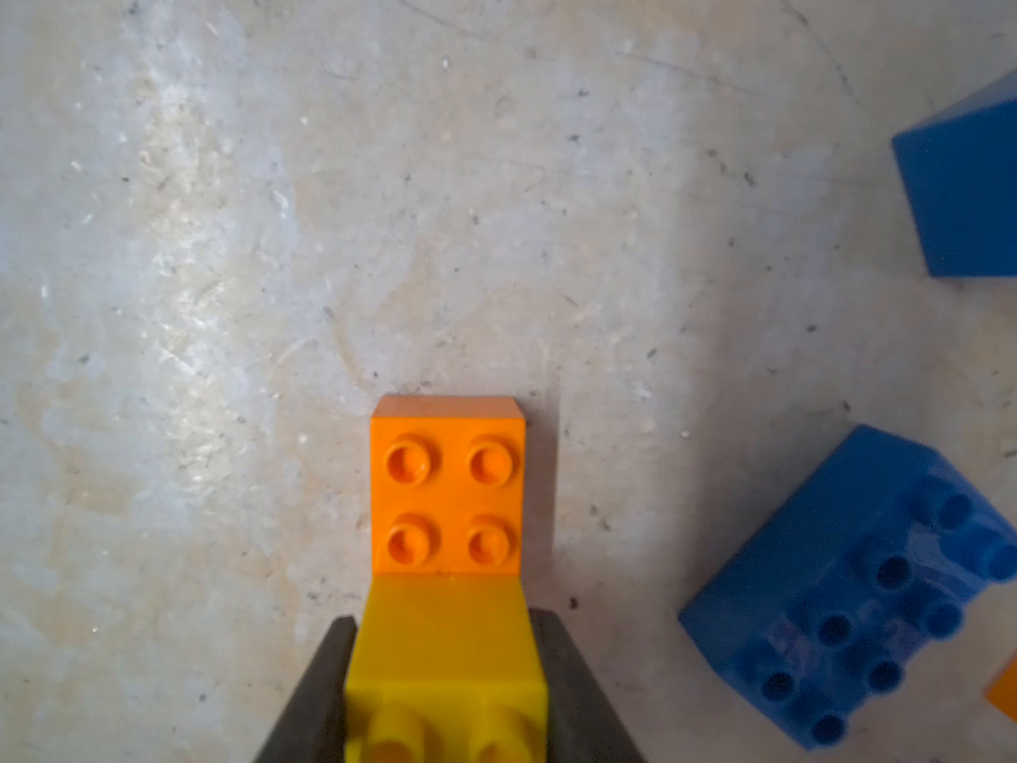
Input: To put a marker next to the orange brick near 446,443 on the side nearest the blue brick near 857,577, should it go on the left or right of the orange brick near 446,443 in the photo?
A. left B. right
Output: B. right
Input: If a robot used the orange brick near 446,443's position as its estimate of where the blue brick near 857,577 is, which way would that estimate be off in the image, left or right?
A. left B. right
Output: A. left
